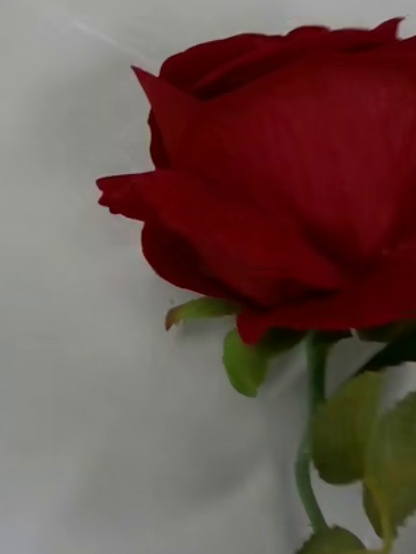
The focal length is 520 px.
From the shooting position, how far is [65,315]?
161 millimetres

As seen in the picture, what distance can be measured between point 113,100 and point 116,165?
0.75 inches

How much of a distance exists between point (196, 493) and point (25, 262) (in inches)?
3.58

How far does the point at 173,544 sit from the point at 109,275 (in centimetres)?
9.0

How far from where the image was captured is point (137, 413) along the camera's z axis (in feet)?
0.541

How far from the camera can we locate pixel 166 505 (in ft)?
0.553

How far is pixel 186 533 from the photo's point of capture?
0.556ft

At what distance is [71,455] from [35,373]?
29 millimetres

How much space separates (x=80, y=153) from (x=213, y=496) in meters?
0.115

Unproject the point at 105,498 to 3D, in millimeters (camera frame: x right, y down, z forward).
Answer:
(-33, 72, 168)

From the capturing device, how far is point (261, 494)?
0.168 metres

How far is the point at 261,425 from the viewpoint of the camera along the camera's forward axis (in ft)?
0.540

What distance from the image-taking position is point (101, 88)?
153mm

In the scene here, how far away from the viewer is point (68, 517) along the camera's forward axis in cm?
16.9

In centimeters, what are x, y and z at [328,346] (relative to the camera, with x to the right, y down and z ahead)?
(3.7, 2.1, 16.1)

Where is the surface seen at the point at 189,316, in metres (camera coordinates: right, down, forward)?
(-0.005, 0.012, 0.153)

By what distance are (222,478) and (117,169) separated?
103 millimetres

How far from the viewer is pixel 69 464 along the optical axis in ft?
0.549
